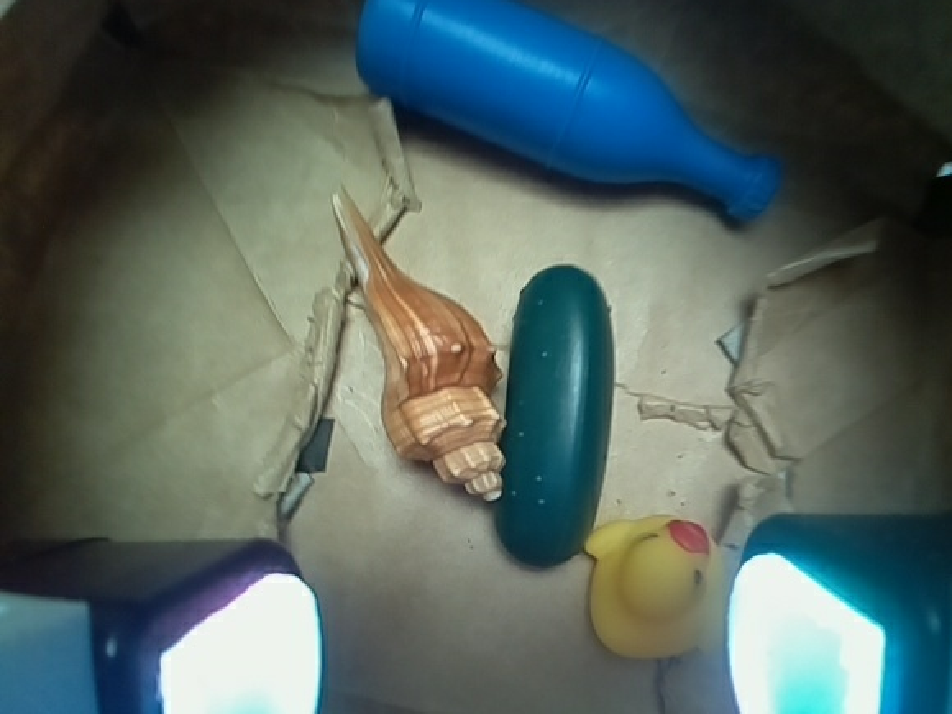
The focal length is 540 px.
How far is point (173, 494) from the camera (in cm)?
13.3
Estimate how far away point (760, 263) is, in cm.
15.6
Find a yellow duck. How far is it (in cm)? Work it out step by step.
Position in the image: (659, 578)
Endpoints: (651, 518), (662, 657)
Apparent span = √((662 − 651)² + (657 − 518)²) = 139 px
True span ≈ 3.3 cm
Distance = focal length × true span / apparent span = 540 × 3.3 / 139 = 12.8 cm
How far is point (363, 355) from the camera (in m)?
0.145
